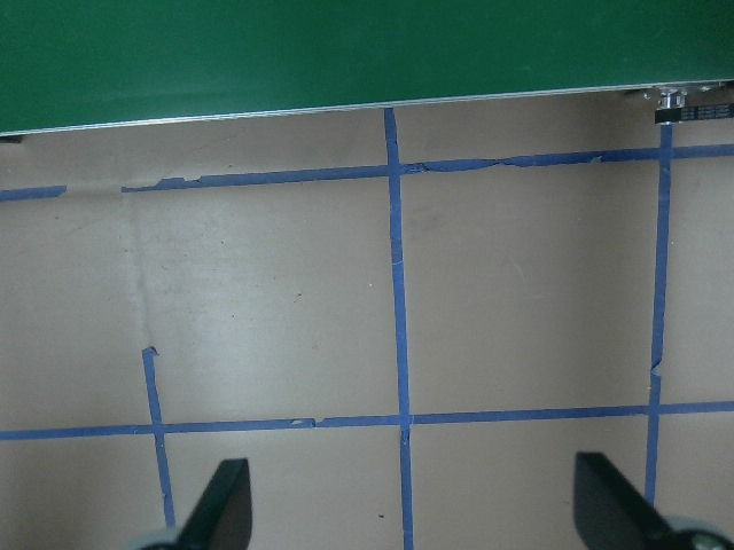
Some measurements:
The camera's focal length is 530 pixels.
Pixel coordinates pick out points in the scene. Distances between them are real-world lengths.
Going straight from the spot at pixel (541, 362) to the spot at pixel (8, 431) covers 53.7 centimeters.
The direct distance between the spot at pixel (69, 414) and the spot at pixel (5, 487) works out to 11.5 centimeters.
The estimated depth of the spot at pixel (653, 402) from the camera is 50.8 centimeters.
Straight-line distance, the spot at pixel (643, 482) to the spot at pixel (653, 402): 8.5 centimeters.
In this image, the depth of the spot at pixel (643, 482) is roughly 52.4 centimeters.
The spot at pixel (69, 414) has a depth from the camera of 53.0 centimeters.
Relative to the camera, the spot at pixel (541, 362) sits at a depth of 50.5 centimeters.
